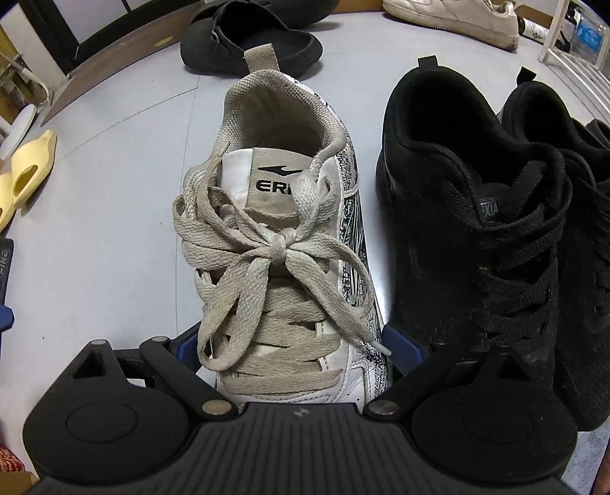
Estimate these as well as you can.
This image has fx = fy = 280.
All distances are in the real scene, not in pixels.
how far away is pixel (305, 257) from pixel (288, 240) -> 10 mm
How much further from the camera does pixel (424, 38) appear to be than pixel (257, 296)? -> 240 mm
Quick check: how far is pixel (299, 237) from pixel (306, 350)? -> 46 mm
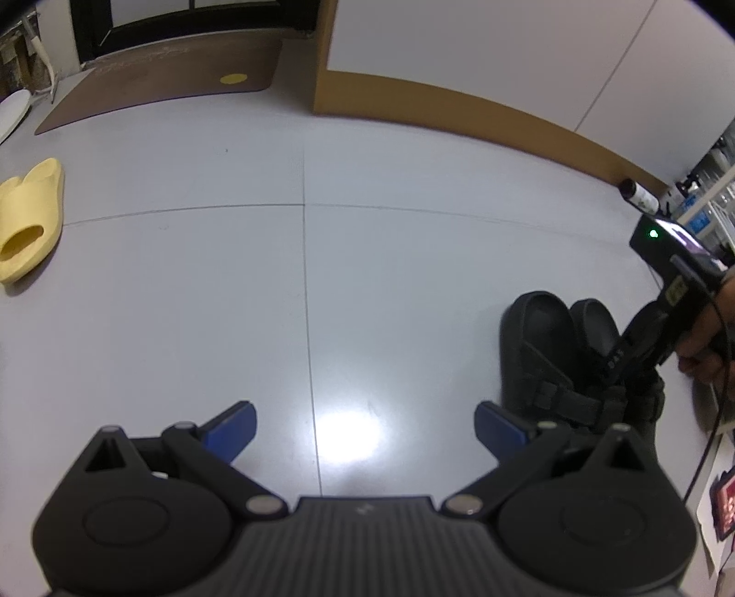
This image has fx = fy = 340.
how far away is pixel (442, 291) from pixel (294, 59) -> 636 mm
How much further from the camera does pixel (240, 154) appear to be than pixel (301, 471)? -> 145 mm
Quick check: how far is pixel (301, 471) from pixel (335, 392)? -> 75 mm
